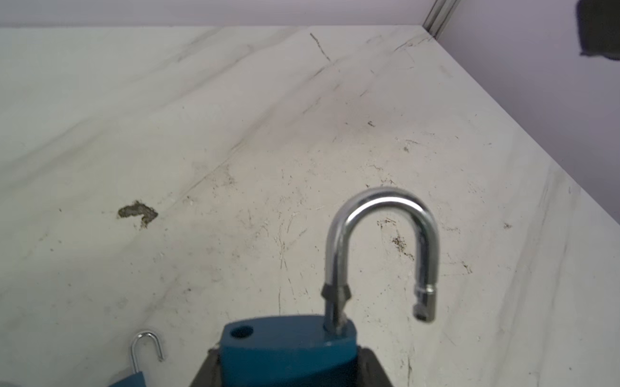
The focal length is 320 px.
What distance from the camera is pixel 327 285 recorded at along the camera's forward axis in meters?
0.095

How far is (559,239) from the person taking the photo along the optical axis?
413mm

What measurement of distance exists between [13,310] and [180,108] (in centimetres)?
22.7

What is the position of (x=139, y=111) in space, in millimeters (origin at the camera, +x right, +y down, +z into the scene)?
(-186, -83, 335)

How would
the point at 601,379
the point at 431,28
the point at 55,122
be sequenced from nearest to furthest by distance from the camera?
the point at 55,122, the point at 601,379, the point at 431,28

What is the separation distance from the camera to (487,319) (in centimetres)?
31.8

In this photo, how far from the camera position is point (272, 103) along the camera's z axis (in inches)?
15.91

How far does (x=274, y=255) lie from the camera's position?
0.949 ft

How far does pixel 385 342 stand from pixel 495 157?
1.073ft

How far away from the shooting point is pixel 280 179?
33.9 centimetres

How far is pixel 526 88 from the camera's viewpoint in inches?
22.68

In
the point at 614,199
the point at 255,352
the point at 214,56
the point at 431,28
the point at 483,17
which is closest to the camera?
the point at 255,352

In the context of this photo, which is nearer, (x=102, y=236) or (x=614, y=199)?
(x=102, y=236)

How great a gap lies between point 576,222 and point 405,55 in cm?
34.7

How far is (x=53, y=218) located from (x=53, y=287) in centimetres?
5.7

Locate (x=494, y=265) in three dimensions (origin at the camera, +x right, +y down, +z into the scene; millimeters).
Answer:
(197, 72, 358)

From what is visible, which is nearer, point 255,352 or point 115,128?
point 255,352

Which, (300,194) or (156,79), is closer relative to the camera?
(300,194)

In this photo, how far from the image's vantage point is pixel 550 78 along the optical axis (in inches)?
21.47

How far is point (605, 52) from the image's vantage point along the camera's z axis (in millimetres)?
90

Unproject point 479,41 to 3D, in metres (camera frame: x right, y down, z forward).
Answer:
(0.319, -0.269, 0.622)

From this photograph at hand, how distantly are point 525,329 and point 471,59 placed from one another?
49.4 cm

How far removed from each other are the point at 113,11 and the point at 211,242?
34.2 cm
